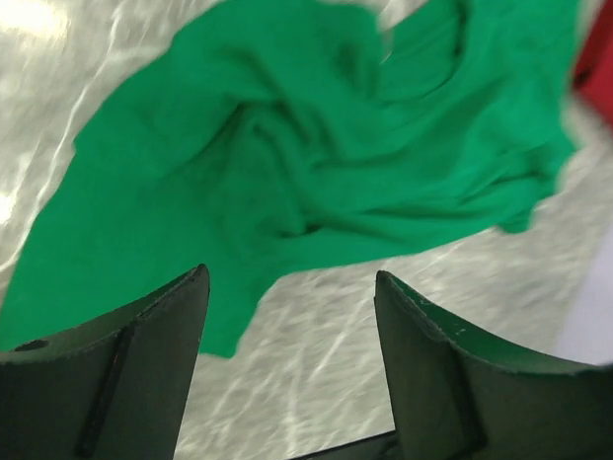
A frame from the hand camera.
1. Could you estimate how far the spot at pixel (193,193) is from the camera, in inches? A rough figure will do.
Roughly 10 inches
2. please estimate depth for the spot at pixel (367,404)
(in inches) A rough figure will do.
Roughly 18 inches
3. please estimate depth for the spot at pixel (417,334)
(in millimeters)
Roughly 93 millimeters
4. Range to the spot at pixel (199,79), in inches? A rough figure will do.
Roughly 9 inches
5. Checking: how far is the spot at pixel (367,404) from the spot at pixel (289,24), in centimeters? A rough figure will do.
Roughly 41 centimeters
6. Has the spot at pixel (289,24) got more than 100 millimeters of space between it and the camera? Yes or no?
Yes
